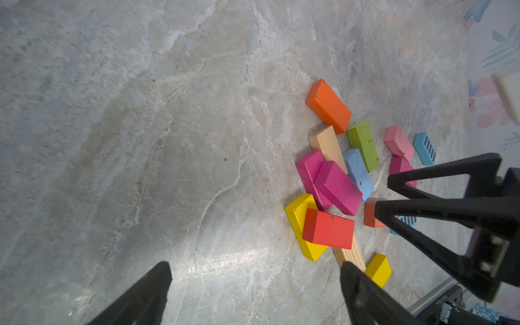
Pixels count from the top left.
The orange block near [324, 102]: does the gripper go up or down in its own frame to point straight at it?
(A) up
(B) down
A
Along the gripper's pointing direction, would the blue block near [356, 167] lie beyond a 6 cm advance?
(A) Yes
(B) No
A
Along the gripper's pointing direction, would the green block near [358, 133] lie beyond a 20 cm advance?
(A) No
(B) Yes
A
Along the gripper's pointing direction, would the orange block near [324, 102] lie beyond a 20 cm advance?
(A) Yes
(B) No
B
